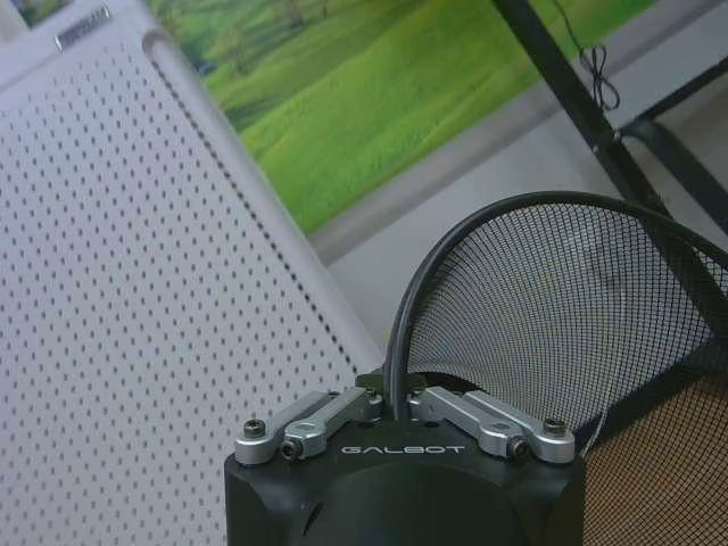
- Depth check: is the spot at pixel x=423, y=110 in front of the spot at pixel x=114, y=75 from the camera's point of view? Yes or no?
- No
- How far is the spot at pixel x=569, y=141 from where the picture was taken in cm?
- Approximately 101.0 cm
- What's the distance from my viewpoint to the spot at pixel x=445, y=163 in cm?
- Approximately 100.1 cm
- distance camera the spot at pixel x=216, y=185
Answer in cm.
- Approximately 48.5 cm
- Depth estimate for the spot at pixel x=59, y=445, please. Answer in cm.
- Approximately 49.8 cm
- distance camera the spot at pixel x=116, y=276
Answer in cm.
- Approximately 48.9 cm
